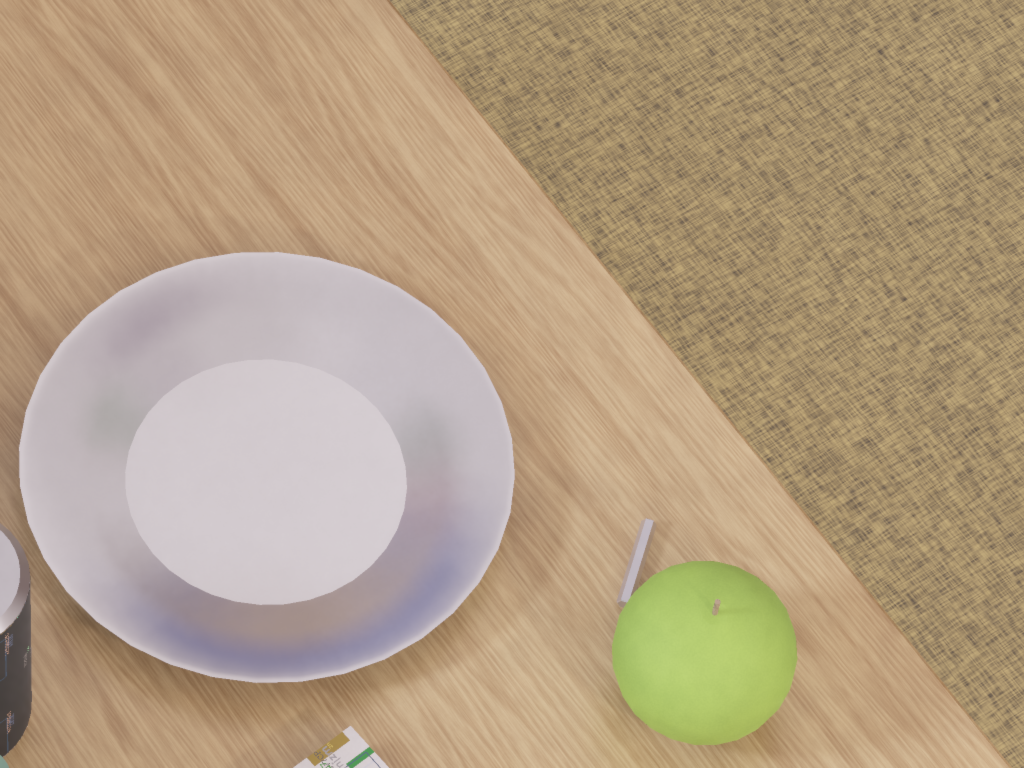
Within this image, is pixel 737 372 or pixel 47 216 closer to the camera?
pixel 47 216

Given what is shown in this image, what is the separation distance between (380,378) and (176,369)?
91 mm

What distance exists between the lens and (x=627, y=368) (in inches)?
82.90

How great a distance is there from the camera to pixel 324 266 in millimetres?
2096

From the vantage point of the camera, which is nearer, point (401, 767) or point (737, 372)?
point (401, 767)

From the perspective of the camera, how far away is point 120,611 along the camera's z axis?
2.002 m

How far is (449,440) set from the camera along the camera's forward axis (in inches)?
81.30

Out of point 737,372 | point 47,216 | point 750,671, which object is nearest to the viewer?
point 750,671

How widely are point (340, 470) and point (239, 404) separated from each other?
0.183 ft

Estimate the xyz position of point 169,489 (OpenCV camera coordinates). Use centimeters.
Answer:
(-15.1, 4.7, 204.9)

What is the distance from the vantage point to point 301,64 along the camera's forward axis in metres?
2.176

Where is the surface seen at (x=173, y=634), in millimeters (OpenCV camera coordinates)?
(-146, 108, 2000)

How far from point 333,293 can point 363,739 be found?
0.216 m

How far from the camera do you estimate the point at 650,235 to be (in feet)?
9.484

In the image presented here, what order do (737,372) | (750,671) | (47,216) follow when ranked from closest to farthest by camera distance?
1. (750,671)
2. (47,216)
3. (737,372)

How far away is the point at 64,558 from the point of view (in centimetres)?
201.1

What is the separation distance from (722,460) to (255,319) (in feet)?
0.720

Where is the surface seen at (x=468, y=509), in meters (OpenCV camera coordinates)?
(-0.019, 0.055, 2.045)

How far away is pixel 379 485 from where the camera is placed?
6.756 feet

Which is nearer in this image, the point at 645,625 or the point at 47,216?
the point at 645,625

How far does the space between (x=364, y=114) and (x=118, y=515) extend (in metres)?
0.245

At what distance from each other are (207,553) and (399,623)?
93mm

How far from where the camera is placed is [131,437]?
2061 millimetres
